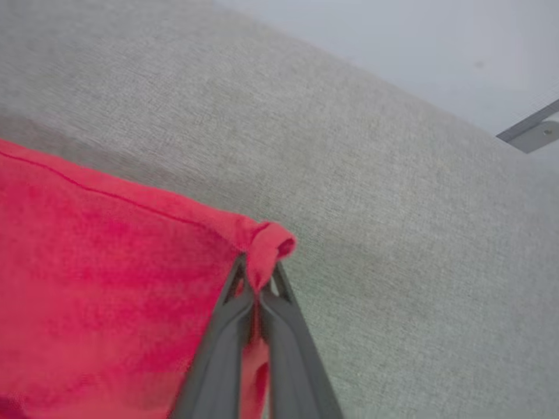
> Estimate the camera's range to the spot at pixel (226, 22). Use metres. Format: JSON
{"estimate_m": 0.238}
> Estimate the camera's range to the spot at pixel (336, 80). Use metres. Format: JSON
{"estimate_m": 0.245}
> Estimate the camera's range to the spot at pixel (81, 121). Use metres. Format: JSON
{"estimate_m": 0.178}
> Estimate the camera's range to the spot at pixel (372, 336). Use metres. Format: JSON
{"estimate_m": 0.188}
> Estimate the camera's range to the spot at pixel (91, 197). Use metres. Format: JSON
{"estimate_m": 0.154}
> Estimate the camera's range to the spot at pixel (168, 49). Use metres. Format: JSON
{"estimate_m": 0.213}
